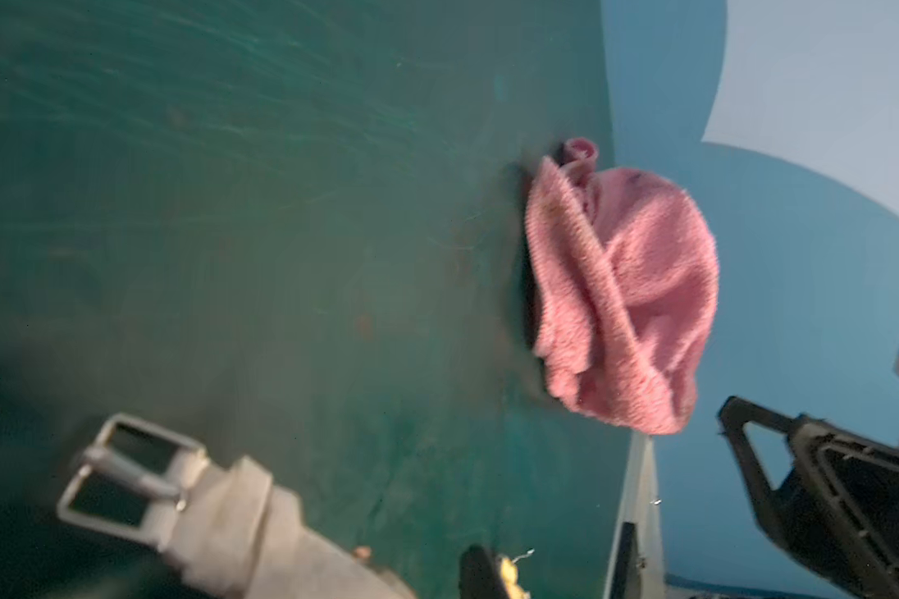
left or right from the jaws to the cloth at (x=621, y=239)	Right
